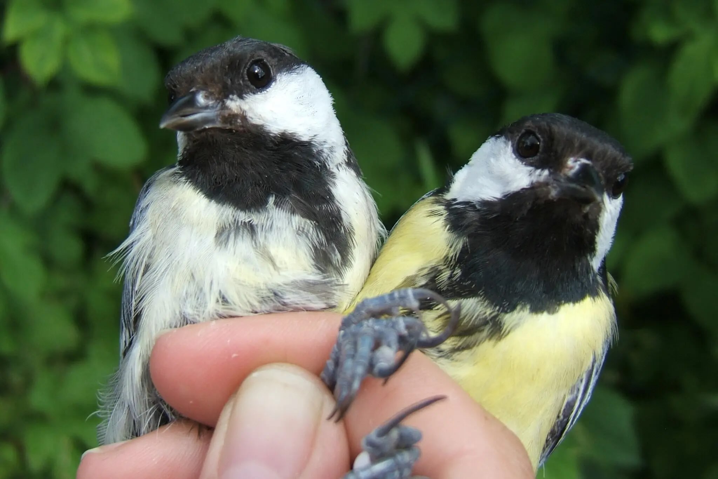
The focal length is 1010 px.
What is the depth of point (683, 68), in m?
0.20
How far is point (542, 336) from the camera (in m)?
0.16
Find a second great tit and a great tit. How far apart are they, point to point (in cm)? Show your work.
Second great tit: at (503, 277), depth ~ 15.8 cm
Great tit: at (239, 212), depth ~ 16.0 cm
Offset across the image ~ 4.3 cm
Depth offset = 16.0 - 15.8 = 0.2 cm
Straight-line distance = sqrt(offset across the image**2 + depth offset**2) = sqrt(4.3**2 + 0.2**2) = 4.3 cm
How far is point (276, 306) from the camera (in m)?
0.16
